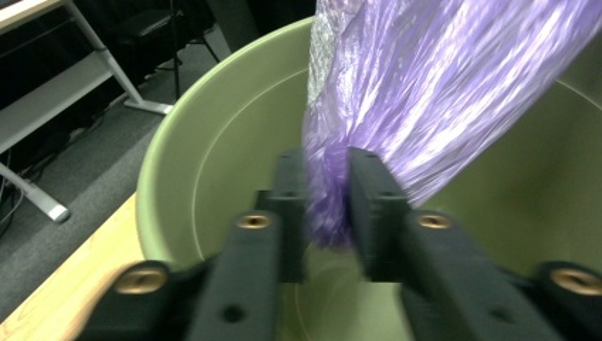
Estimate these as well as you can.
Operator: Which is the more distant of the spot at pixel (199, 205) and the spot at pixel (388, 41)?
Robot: spot at pixel (199, 205)
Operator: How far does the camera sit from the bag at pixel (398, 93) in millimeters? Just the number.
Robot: 123
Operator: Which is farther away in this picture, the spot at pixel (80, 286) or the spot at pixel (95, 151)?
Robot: spot at pixel (95, 151)
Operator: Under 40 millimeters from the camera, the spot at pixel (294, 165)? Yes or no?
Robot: no
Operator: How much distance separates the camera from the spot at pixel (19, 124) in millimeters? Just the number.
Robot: 1489
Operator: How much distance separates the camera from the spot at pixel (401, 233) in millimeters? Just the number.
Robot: 75
